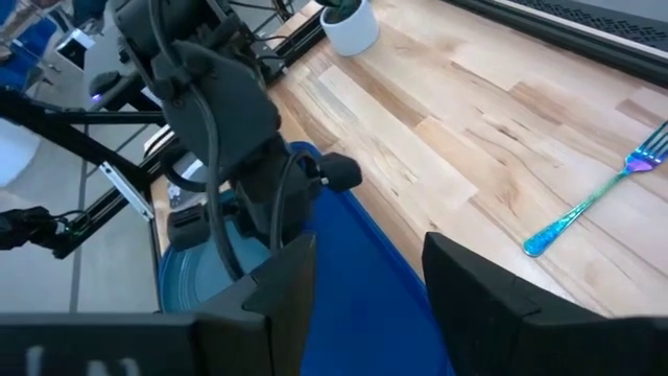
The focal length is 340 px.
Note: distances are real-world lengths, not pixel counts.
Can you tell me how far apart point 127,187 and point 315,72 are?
0.474 meters

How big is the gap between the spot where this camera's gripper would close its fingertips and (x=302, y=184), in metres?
0.164

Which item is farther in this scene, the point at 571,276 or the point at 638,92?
the point at 638,92

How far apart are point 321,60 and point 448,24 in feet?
0.870

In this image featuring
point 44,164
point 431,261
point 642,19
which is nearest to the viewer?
point 431,261

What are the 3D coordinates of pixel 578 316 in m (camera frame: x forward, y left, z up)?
(0.058, -0.041, -0.022)

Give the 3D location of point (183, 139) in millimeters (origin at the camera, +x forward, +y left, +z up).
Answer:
(211, 97, 33)

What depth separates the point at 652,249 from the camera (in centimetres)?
32.3

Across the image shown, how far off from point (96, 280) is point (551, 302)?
282.0 cm

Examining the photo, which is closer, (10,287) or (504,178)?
(504,178)

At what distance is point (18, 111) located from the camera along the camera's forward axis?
0.591 m

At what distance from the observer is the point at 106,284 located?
2.187 metres

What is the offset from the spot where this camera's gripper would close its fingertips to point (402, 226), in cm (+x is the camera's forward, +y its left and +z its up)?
(34.4, -7.6, -2.8)

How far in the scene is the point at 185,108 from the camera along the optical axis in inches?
8.08

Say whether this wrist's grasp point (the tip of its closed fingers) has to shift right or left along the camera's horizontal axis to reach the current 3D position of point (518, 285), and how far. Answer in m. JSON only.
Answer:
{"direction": "right", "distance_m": 0.027}

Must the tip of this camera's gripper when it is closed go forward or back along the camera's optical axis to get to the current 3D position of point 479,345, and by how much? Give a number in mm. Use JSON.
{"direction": "back", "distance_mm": 38}

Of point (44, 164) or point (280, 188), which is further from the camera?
point (44, 164)

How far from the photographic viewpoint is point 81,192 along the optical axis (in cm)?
300.5

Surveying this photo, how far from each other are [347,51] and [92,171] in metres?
3.408

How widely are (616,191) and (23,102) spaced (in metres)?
0.897

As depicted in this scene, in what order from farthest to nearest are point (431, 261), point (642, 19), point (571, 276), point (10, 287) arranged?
point (10, 287) → point (642, 19) → point (571, 276) → point (431, 261)

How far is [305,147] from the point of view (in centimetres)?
58.8

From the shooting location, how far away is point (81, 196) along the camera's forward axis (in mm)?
2970

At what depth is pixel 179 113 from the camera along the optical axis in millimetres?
206

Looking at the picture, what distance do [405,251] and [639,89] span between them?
13.36 inches

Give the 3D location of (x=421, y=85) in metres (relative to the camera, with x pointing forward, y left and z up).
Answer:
(0.562, -0.138, 0.177)

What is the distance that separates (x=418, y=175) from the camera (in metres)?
0.480
